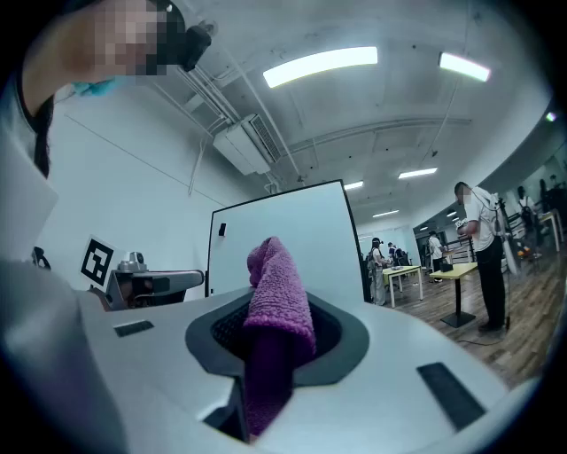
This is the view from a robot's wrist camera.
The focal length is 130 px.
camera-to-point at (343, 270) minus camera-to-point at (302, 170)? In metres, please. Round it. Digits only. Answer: -2.7
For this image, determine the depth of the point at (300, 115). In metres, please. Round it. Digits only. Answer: 1.9
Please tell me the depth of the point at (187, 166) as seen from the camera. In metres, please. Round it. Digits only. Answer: 1.4
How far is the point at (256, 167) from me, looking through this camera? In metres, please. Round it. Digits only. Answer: 2.2
